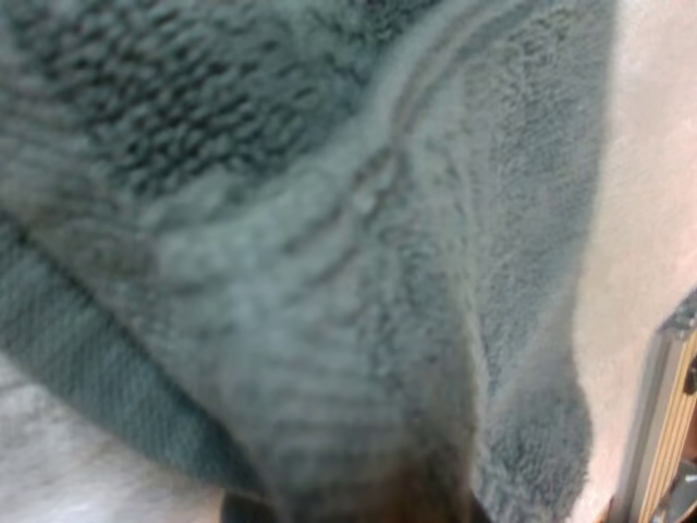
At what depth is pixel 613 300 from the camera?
28.1 cm

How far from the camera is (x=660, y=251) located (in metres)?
0.310

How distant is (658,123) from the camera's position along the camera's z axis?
9.86 inches

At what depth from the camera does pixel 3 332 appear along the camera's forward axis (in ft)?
0.282

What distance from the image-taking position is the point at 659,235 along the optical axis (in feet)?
0.990

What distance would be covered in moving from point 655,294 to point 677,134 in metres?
0.092

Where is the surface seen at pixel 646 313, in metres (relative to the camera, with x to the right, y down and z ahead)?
(0.141, 0.020, 0.334)

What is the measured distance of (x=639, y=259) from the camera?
29.3cm

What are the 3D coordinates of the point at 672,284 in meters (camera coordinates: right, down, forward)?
(0.162, 0.006, 0.350)

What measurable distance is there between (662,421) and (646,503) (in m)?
0.065

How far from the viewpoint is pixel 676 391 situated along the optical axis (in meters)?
0.399

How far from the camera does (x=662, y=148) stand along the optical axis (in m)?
0.263

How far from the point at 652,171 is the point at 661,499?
0.917 ft

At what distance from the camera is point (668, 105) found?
250mm

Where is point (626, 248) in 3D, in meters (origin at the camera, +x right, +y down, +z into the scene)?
(0.109, -0.010, 0.275)
